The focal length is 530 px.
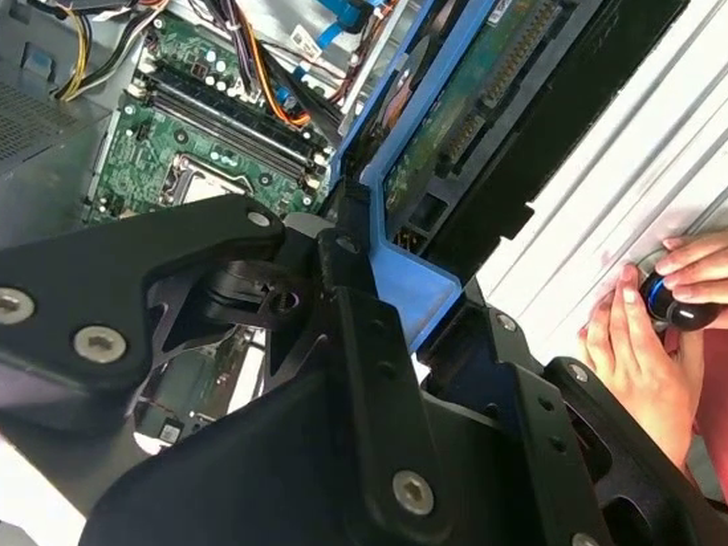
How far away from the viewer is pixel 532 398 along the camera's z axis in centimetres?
9.6

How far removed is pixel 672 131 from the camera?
1.402 ft

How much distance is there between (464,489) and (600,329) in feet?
1.55

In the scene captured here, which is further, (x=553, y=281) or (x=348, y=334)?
(x=553, y=281)

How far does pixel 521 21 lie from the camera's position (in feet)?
0.36

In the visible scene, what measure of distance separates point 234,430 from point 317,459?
12 millimetres

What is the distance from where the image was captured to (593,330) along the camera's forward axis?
0.51m

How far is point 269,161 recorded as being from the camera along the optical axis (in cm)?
42.6

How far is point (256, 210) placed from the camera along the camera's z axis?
0.375 ft

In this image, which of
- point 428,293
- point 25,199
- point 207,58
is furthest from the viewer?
point 207,58

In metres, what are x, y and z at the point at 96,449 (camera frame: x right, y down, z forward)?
(-0.035, 0.023, 0.068)

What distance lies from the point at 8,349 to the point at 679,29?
472mm

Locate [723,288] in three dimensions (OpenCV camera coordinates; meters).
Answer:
(0.290, 0.012, 0.421)

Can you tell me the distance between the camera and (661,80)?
1.336ft

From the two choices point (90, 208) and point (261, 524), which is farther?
point (90, 208)

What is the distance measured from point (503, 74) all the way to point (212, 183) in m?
0.36

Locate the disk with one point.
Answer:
(472, 92)

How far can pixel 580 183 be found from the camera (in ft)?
1.49
